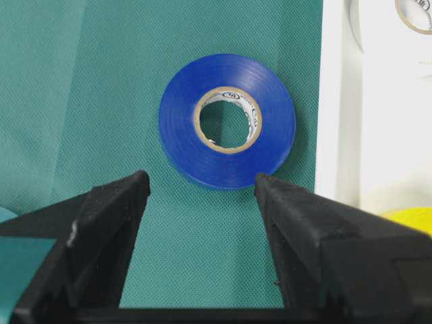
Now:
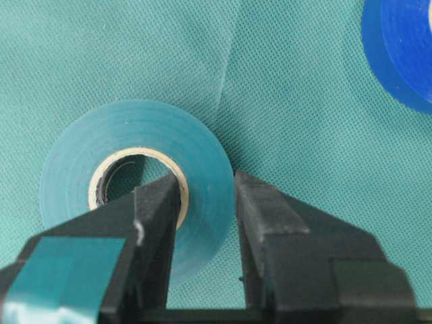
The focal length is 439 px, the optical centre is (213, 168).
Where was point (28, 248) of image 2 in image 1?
on the gripper
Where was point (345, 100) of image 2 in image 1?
hidden
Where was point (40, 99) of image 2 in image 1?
out of view
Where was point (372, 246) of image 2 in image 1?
on the gripper
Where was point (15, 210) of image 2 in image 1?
out of view
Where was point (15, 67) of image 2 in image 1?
out of view
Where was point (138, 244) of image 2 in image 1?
on the gripper
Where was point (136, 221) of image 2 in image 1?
on the gripper
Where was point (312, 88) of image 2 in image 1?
hidden
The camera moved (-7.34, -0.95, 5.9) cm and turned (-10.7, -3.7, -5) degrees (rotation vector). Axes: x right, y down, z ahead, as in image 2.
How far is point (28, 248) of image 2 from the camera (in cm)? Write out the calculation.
Match in image 1: it moves with the camera, so can't triangulate
Depth by eye ≈ 8.1 cm
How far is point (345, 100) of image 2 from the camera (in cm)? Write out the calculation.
Match in image 1: hidden, so can't triangulate
Depth by eye ≈ 18.4 cm
